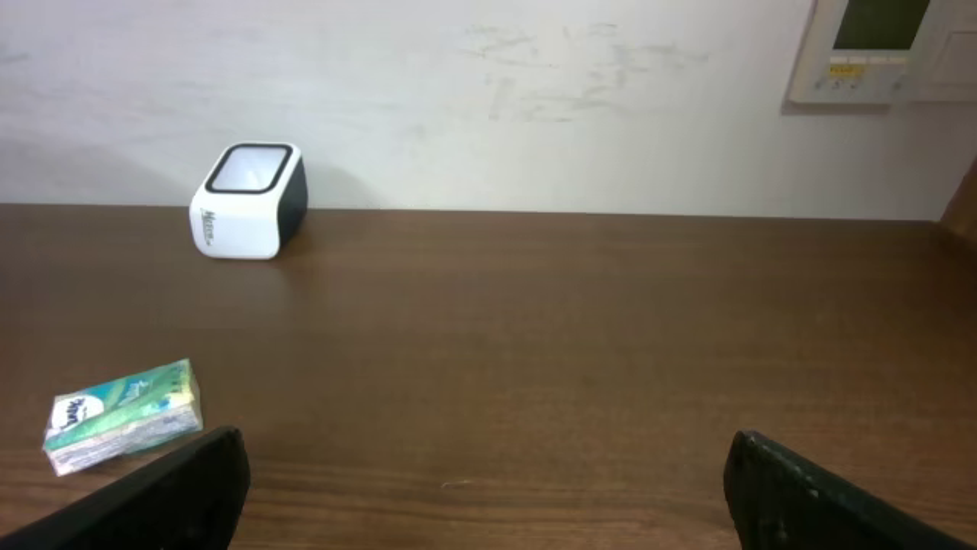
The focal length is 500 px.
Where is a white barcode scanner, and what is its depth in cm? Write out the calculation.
Pixel: (249, 203)
Edges: (193, 200), (306, 200)
Size in pixels = 306 - 193 = 113 px
True size ≈ 11.5 cm
Distance = focal length * true size / size in pixels = 500 * 11.5 / 113 = 50.9 cm
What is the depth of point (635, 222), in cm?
60.7
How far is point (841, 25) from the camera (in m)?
0.506
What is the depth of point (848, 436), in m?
0.318
